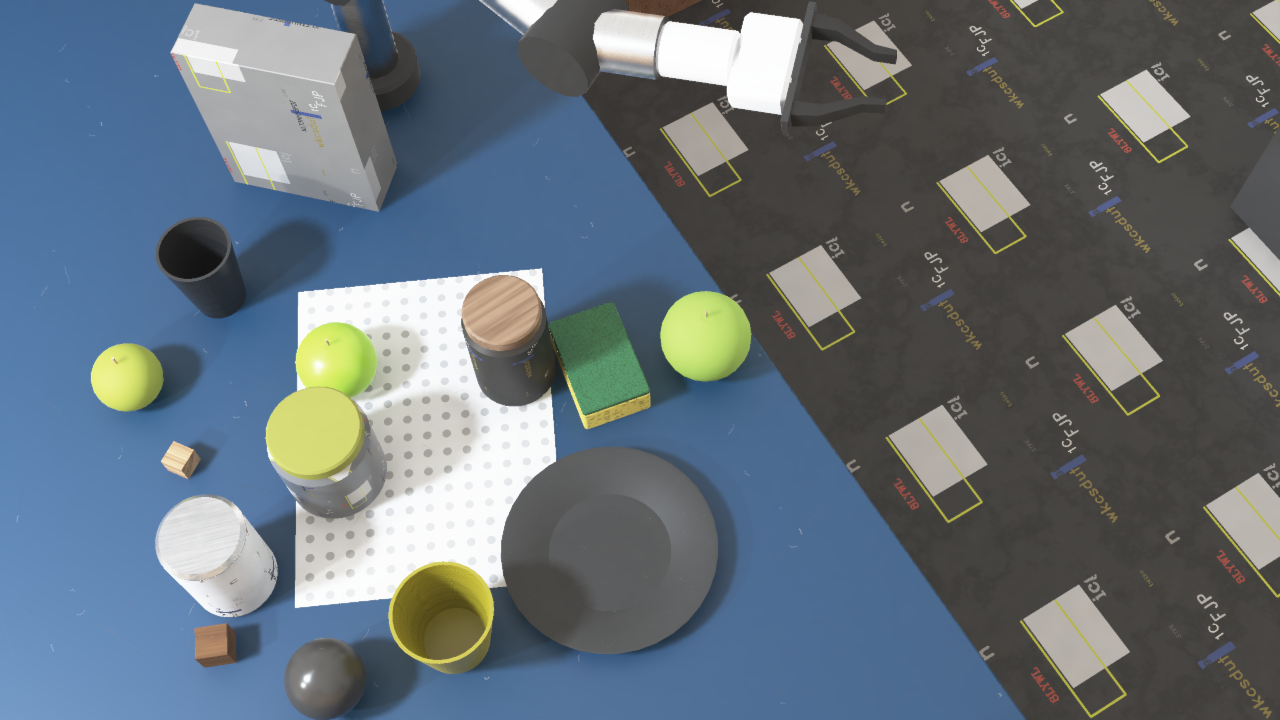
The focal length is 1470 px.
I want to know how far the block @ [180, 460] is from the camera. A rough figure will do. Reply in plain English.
That's 4 ft.

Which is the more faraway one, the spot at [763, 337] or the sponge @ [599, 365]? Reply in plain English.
The spot at [763, 337] lies farther out.

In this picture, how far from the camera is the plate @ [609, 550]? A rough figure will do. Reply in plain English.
About 4 ft.

